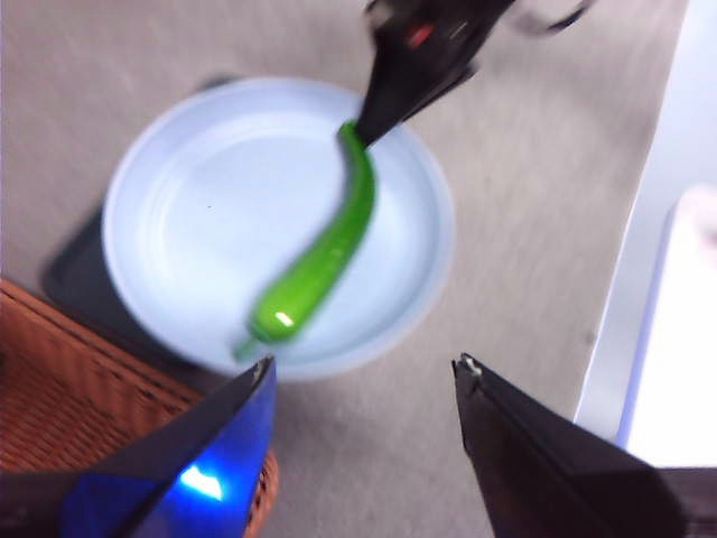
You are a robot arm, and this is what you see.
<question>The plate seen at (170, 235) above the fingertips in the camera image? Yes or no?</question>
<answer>Yes.</answer>
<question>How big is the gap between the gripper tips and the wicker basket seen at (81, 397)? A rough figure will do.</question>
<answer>The gap is 13in.</answer>
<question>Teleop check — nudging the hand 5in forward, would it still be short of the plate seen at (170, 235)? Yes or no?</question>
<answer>yes</answer>
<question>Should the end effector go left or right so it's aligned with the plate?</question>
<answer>Left!</answer>
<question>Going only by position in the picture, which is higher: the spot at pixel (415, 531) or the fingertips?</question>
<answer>In the picture, the fingertips appear higher than the spot at pixel (415, 531).</answer>
